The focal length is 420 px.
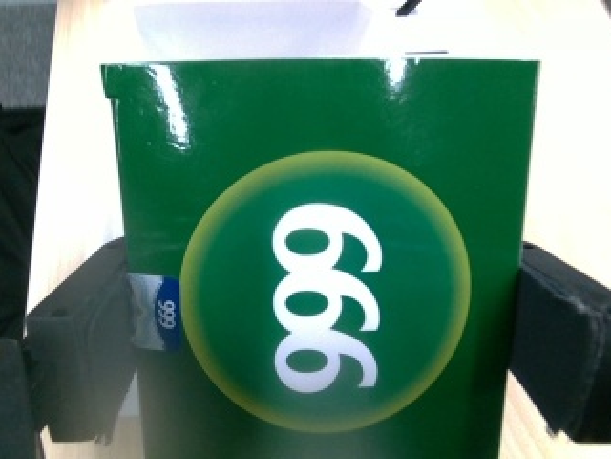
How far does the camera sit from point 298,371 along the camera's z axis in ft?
0.258

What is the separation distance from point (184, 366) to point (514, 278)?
0.211ft

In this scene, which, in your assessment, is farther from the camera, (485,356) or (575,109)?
(575,109)

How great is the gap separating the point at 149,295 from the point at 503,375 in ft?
0.229

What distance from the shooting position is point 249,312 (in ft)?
0.250

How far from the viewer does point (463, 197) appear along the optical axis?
7.4 cm

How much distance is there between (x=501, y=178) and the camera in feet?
0.243

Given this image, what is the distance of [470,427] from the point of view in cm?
8.5

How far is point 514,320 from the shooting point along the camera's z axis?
0.081 metres

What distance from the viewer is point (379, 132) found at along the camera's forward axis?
0.232ft

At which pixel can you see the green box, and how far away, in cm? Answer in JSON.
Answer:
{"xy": [323, 251], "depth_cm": 7.4}

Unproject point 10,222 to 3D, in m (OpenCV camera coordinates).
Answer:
(-0.287, -0.006, 0.383)

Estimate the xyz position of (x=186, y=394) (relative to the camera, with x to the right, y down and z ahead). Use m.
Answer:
(-0.024, 0.033, 0.080)

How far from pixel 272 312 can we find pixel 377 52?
40.5cm

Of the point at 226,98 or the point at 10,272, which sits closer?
the point at 226,98

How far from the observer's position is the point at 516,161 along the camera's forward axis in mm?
74

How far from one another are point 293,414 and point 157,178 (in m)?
0.051

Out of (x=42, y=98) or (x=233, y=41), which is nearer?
(x=233, y=41)
